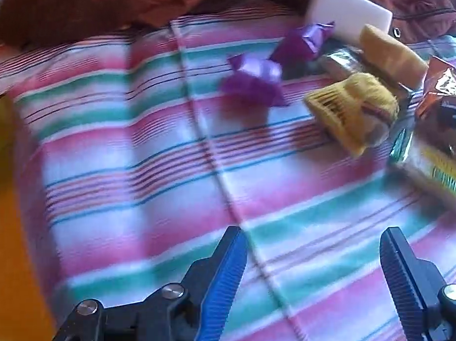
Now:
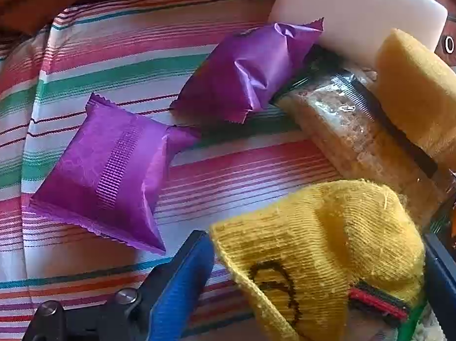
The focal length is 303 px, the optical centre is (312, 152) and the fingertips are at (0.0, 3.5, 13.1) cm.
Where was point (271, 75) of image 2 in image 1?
[318, 44]
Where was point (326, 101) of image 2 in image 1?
[340, 57]
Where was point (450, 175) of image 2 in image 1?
[404, 87]
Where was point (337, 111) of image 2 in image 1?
[345, 61]
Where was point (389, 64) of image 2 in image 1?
[365, 39]
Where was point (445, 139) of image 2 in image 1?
[396, 65]
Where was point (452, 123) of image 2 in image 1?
[398, 57]
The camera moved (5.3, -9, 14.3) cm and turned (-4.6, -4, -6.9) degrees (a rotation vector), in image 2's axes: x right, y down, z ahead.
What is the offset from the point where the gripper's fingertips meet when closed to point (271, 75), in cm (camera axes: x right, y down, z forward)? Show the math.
Same point in image 1: (318, 44)
Lens distortion: small
With the camera's turn undone = (318, 44) rotated by (4.6, 4, 6.9) degrees = (355, 18)
Shift in x = 355 − 271 = 84 px
Pixels from centre = 355 − 312 = 43 px
Depth = (focal length × move right − pixels from centre × move ahead) ÷ shift = (303 × 5.3 − 43 × 14.3) ÷ 84 = (1605.9 − 614.9) ÷ 84 = 991 ÷ 84 = 11.8 cm
Right of the camera = (x − centre x) × depth ÷ focal length = (271 − 312) × 11.8 ÷ 303 = -1.6 cm
Down from the camera = (y − centre y) × depth ÷ focal length = (75 − 152) × 11.8 ÷ 303 = -3.0 cm
Offset = (right, down, depth) − fingertips = (-1.6, -3.0, 11.8) − (0.0, 3.5, 13.1) = (-1.6, -6.5, -1.3) cm
Between the fingers? no
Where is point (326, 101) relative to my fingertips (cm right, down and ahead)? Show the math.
Same point in image 1: (340, 57)
Lens distortion: too large to triangulate
Depth by eye ≈ 14.0 cm
Right of the camera = (x − centre x) × depth ÷ focal length = (326 − 312) × 14.0 ÷ 303 = 0.6 cm
Down from the camera = (y − centre y) × depth ÷ focal length = (101 − 152) × 14.0 ÷ 303 = -2.4 cm
Offset = (right, down, depth) − fingertips = (0.6, -2.4, 14.0) − (0.0, 3.5, 13.1) = (0.6, -5.9, 0.9) cm
Between the fingers? no
